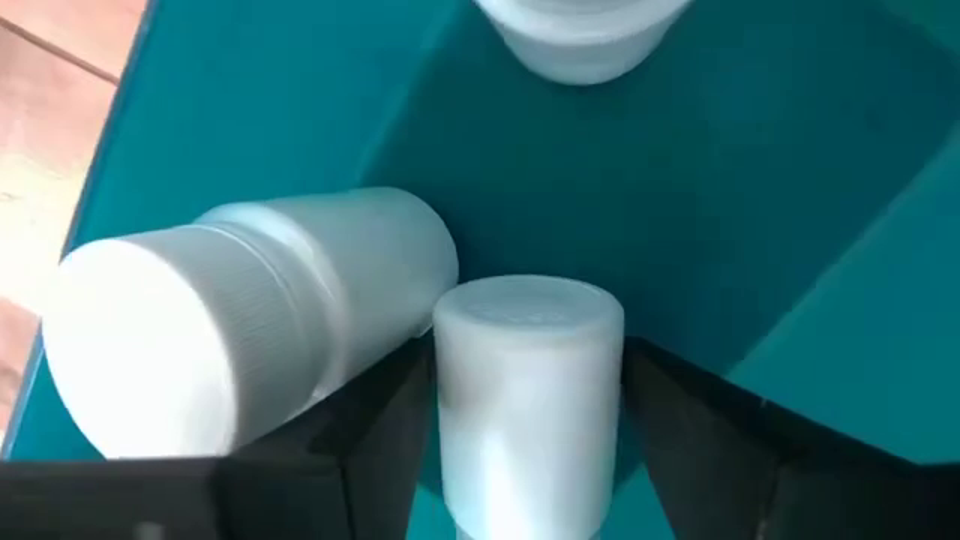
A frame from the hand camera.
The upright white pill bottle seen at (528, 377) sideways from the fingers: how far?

left 2 mm

